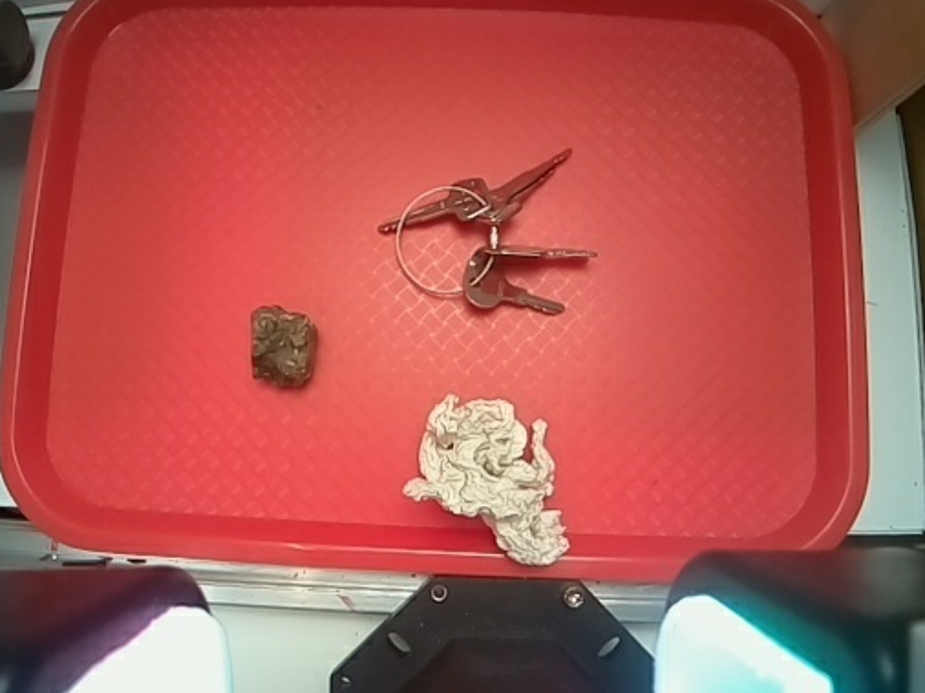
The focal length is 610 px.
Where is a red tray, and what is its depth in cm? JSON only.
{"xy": [136, 492], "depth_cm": 29.4}
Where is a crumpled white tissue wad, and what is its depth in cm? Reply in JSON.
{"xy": [490, 474], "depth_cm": 26.0}
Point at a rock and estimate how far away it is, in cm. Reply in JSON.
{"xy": [284, 348], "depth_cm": 28.6}
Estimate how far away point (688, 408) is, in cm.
29.0
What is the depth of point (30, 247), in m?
0.293
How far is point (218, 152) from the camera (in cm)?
30.8
